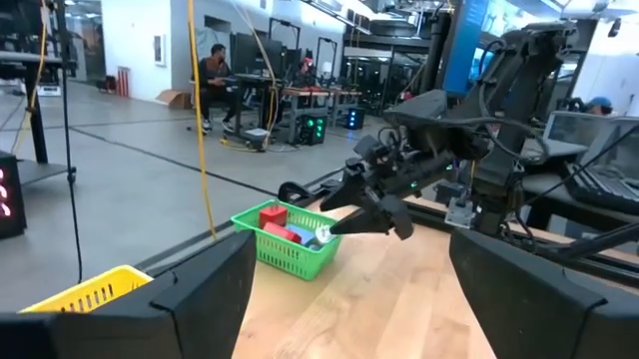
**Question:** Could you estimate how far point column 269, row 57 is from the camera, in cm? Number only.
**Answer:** 459.5

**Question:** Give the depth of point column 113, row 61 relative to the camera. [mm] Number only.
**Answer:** 5888

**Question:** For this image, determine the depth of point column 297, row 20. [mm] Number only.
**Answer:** 5266

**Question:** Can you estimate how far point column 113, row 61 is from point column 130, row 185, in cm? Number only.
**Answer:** 440.6

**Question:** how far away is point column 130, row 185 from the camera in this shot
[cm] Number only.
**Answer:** 279.2

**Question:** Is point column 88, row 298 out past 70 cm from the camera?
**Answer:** Nope

